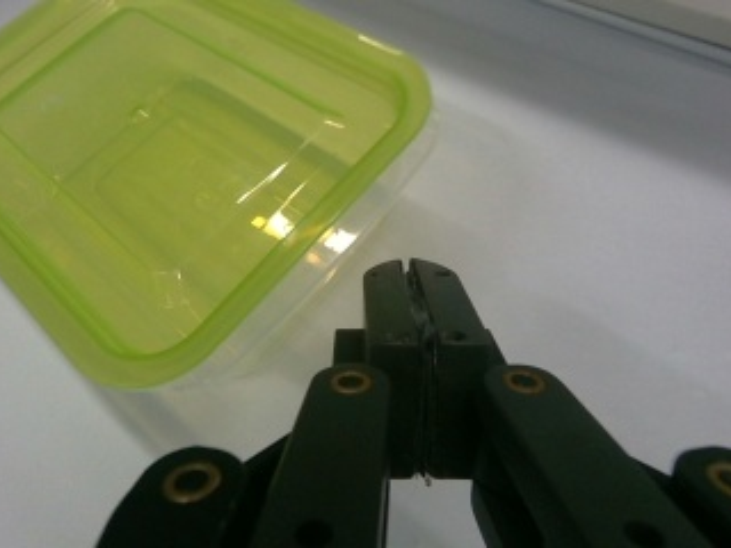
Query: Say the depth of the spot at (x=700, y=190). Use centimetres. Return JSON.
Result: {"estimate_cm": 15.7}
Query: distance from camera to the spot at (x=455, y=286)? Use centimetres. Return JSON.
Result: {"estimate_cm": 9.8}
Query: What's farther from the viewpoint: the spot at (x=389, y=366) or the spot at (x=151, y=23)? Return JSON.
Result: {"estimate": "spot at (x=151, y=23)"}
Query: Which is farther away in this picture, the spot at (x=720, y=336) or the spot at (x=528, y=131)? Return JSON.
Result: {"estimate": "spot at (x=528, y=131)"}
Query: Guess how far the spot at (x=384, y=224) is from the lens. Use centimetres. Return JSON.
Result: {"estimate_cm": 16.9}
